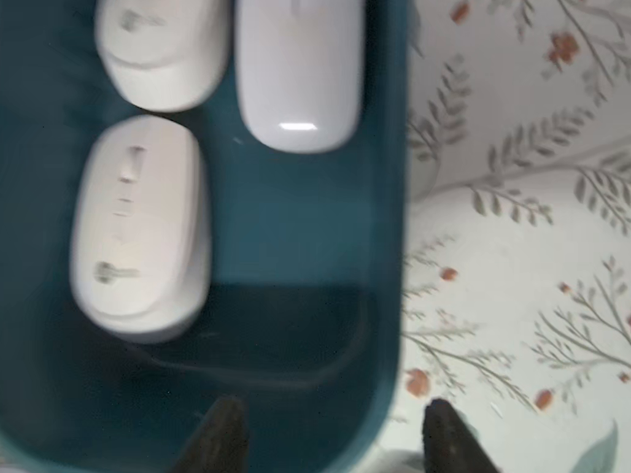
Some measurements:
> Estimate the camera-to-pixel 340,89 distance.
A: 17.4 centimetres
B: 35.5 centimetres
A
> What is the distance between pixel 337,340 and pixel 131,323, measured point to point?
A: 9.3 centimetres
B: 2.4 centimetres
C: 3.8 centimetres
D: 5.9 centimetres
A
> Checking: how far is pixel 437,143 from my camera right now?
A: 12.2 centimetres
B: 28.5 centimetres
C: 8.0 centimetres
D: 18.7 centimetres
D
